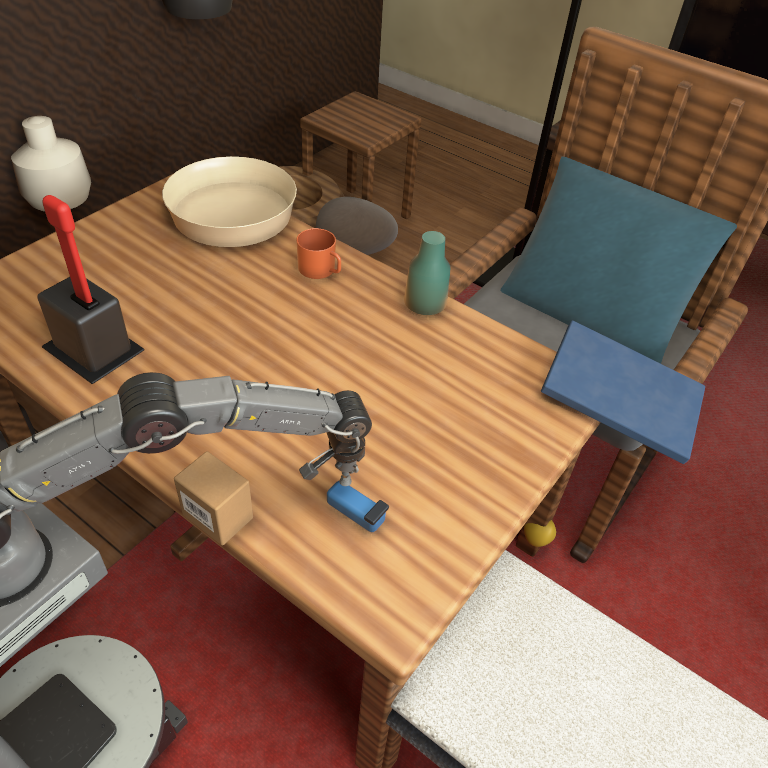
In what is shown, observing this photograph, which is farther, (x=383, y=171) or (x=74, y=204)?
(x=383, y=171)

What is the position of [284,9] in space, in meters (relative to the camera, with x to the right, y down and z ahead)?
(-0.464, -1.745, 3.390)

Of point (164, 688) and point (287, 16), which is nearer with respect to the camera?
point (164, 688)

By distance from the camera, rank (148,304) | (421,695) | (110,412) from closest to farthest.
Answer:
(110,412) → (421,695) → (148,304)

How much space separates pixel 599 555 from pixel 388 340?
1075 mm

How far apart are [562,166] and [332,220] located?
1.18 meters

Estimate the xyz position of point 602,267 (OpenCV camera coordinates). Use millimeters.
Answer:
(638, -340, 2125)

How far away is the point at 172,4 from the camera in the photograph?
2.80 m

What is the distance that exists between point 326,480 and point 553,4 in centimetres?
332.4

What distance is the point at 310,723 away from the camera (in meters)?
1.96

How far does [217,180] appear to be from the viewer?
7.750 feet

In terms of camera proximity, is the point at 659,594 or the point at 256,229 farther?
the point at 659,594

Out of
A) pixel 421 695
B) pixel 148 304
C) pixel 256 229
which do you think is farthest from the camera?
pixel 256 229

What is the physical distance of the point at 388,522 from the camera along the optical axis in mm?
1524

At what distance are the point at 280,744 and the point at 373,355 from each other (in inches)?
41.59

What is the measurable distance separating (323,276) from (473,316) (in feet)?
1.45

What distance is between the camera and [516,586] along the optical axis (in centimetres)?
172.7

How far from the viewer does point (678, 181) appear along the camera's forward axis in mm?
2074

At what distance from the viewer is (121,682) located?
1.78 metres

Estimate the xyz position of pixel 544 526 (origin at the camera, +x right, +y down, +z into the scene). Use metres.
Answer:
(0.493, 0.438, 2.234)

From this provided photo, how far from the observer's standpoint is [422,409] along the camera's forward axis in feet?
5.75

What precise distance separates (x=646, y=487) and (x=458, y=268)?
1.08 meters

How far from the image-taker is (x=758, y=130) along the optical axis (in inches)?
73.74
